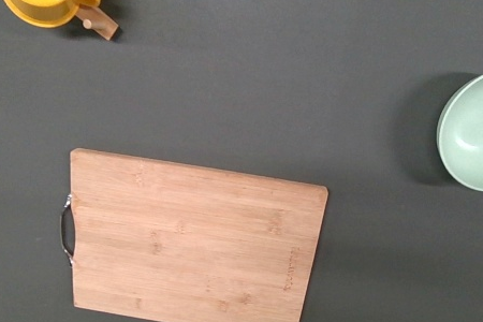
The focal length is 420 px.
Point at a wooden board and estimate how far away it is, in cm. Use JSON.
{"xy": [189, 246], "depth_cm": 56.0}
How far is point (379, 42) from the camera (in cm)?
46.6
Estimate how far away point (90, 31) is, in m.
0.483
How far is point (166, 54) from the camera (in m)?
0.486
